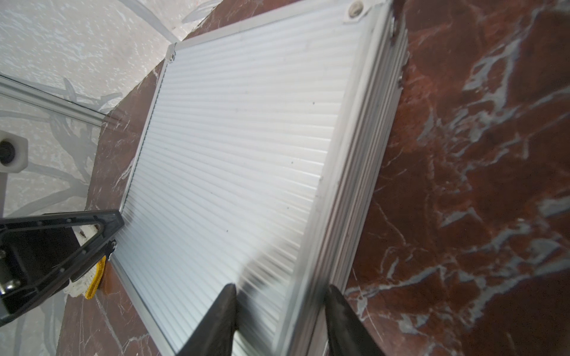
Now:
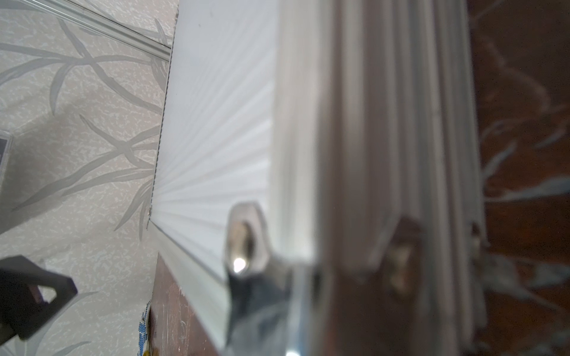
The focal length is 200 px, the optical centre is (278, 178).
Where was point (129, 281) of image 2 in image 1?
out of view
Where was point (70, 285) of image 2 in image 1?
moved
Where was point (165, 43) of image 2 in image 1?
[74, 100]
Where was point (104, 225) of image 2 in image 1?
out of view
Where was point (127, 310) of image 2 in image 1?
out of view
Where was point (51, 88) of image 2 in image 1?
out of view
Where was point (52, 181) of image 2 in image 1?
out of view
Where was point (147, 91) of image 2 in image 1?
[42, 153]
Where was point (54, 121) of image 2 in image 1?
out of view
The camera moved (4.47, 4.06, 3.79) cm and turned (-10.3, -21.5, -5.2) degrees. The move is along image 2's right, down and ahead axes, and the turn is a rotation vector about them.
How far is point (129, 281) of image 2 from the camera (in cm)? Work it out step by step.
In image 1: out of view, so can't triangulate
Estimated depth ~ 59.9 cm
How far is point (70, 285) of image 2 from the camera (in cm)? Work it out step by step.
In image 1: it moved, so can't triangulate
Estimated depth ~ 16.2 cm
